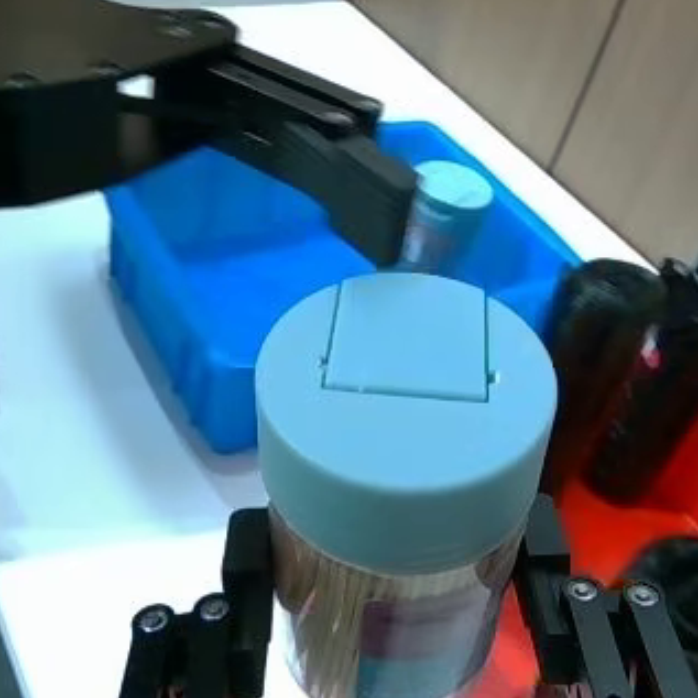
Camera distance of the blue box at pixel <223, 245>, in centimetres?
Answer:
55 cm.
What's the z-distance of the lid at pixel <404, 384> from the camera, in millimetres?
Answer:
Roughly 134 mm.
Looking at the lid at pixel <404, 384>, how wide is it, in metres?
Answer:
Close to 0.04 m.
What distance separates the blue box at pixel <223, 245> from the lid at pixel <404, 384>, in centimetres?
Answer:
Straight line: 43 cm.
